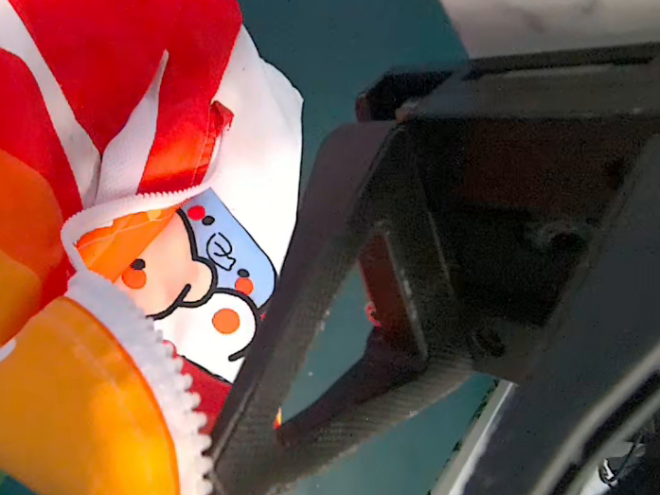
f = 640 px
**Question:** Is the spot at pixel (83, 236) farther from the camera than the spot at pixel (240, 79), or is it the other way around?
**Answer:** spot at pixel (240, 79)

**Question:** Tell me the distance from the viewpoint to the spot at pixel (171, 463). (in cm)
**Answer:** 10.5

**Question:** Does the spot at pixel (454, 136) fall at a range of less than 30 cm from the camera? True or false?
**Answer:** True.

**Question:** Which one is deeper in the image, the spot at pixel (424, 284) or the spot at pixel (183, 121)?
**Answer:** spot at pixel (183, 121)

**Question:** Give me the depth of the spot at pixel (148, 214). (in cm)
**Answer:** 28.6

